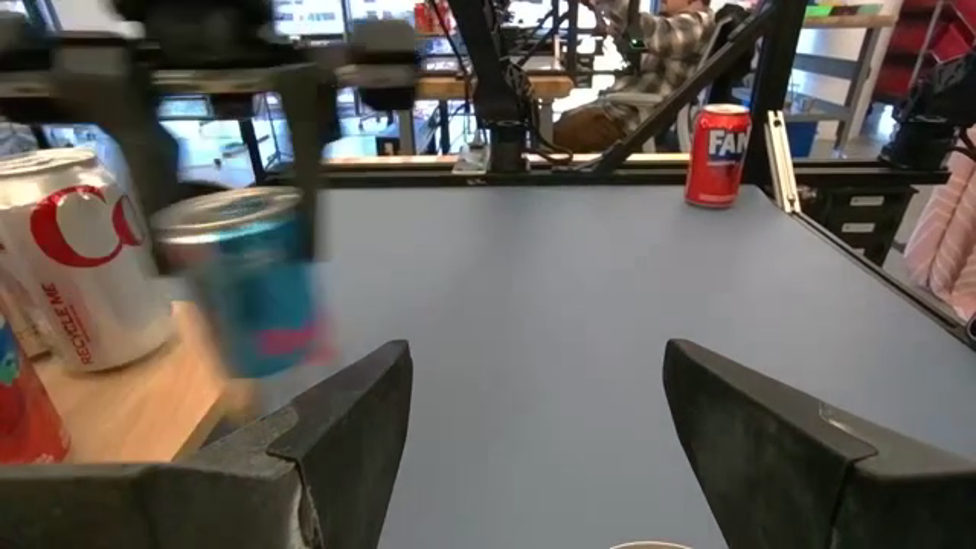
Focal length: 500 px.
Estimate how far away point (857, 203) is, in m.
0.774
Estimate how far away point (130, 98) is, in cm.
19.1
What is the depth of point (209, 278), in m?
0.195
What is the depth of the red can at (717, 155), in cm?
62.0
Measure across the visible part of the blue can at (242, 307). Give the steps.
Real size ≈ 8.1 cm
Opposite edges: (223, 191), (255, 377)
Size in the image = √((255 − 223)² + (377 − 191)²) = 189 px
